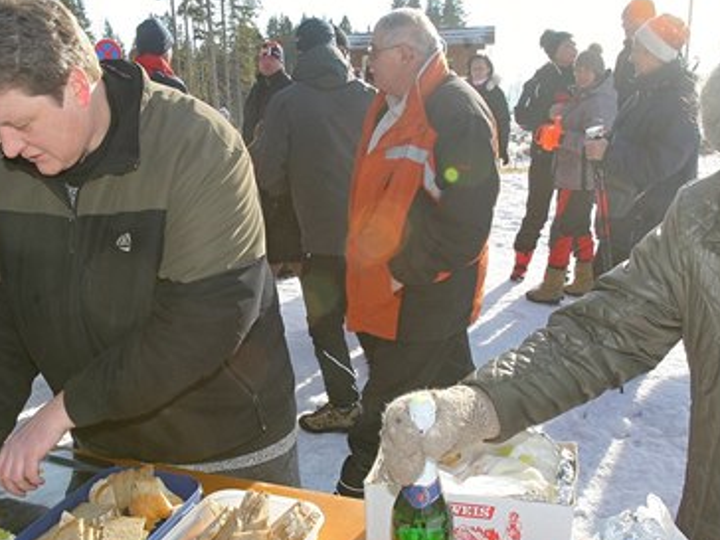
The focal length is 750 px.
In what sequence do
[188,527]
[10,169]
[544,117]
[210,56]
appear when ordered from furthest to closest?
[210,56], [544,117], [10,169], [188,527]

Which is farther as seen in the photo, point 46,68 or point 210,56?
point 210,56

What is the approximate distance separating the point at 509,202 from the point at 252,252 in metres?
11.4

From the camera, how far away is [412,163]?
10.4 ft

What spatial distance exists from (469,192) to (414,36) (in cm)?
70

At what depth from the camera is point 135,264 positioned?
1797mm

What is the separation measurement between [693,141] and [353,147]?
2.01 m

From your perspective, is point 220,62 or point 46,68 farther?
point 220,62

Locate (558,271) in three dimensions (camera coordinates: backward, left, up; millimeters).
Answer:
(-6614, -1739, -18)

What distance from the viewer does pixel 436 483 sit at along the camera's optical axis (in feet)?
4.15

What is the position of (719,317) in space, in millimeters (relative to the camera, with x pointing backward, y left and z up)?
(-1543, -732, -97)

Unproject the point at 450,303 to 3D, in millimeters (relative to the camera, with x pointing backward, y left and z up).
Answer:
(-3275, -391, -147)

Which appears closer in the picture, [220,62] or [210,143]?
[210,143]

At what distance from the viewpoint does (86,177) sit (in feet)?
5.86

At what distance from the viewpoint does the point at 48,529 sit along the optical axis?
157cm

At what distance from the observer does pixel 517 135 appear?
123ft

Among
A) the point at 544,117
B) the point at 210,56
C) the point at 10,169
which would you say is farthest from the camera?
the point at 210,56

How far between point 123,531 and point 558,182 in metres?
5.70

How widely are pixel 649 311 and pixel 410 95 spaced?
5.90 feet

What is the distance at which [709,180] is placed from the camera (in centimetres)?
164

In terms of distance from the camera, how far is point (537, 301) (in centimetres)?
670

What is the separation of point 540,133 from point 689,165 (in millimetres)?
2441

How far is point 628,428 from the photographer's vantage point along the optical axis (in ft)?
13.9
